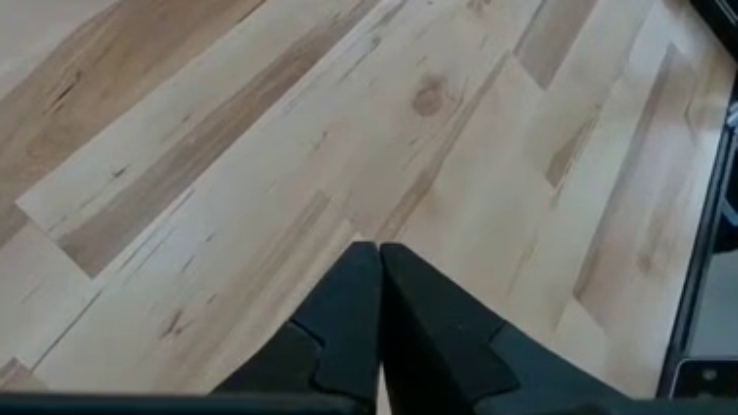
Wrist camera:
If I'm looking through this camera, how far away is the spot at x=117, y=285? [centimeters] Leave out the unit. 25.7
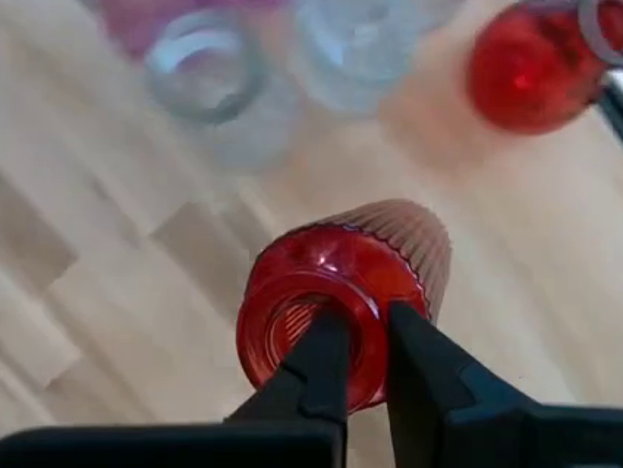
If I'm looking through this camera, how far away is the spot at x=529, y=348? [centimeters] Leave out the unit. 28.4
